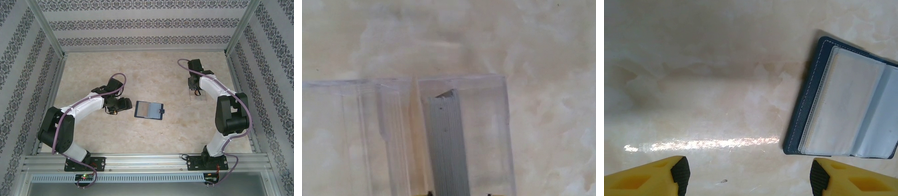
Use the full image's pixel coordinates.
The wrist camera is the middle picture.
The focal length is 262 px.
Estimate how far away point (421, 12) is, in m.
0.174
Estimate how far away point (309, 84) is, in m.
0.153
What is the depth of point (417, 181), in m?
0.169
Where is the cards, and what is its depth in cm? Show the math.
Location: (448, 159)
Edges: (434, 180), (468, 176)
Size in the image = sqrt((468 - 434)^2 + (180 - 176)^2) = 34 px
True size: about 1.4 cm
Distance = focal length * true size / size in the image = 262 * 1.4 / 34 = 10.8 cm
